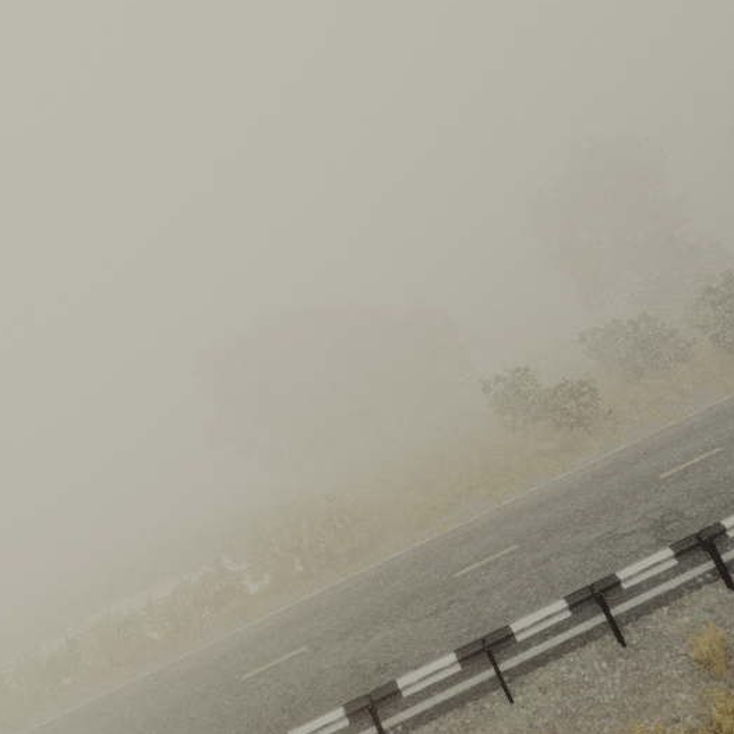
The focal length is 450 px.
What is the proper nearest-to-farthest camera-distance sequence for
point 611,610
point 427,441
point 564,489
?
point 611,610 → point 564,489 → point 427,441

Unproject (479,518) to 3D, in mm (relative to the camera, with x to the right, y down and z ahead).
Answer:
(3654, 4961, 14762)

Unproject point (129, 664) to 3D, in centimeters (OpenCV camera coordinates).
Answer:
(-879, 1099, 1645)

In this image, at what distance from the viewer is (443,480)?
21709 mm

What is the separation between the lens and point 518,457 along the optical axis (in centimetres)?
1956

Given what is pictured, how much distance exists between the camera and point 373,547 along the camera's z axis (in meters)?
17.1

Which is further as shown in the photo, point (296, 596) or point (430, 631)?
point (296, 596)

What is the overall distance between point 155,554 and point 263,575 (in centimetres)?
1685

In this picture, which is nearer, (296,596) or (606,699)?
(606,699)

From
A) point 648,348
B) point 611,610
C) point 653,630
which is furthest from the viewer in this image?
point 648,348

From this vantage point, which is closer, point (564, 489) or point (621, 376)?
point (564, 489)

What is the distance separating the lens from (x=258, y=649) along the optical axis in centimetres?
1226

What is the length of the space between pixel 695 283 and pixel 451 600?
3011cm

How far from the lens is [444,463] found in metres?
24.9

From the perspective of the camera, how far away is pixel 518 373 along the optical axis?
24.3 meters
